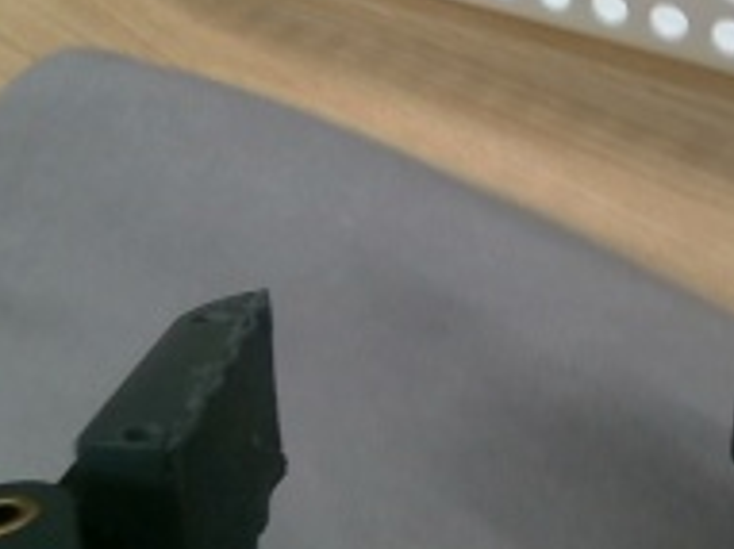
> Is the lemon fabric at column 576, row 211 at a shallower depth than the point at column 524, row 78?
No lemon fabric in this image
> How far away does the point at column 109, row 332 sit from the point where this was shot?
184mm
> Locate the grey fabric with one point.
column 397, row 416
